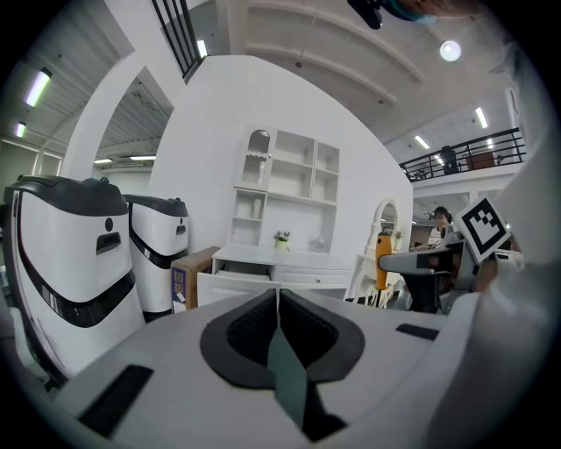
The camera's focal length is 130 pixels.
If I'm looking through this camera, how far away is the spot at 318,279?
~84.1 centimetres.
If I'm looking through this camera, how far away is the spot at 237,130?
~126.9 centimetres.
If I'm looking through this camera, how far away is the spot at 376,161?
~158.5 centimetres.
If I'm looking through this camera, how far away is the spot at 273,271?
~81.9 centimetres.
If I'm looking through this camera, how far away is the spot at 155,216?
~68.9 centimetres.
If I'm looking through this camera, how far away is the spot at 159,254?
~70.7 centimetres.
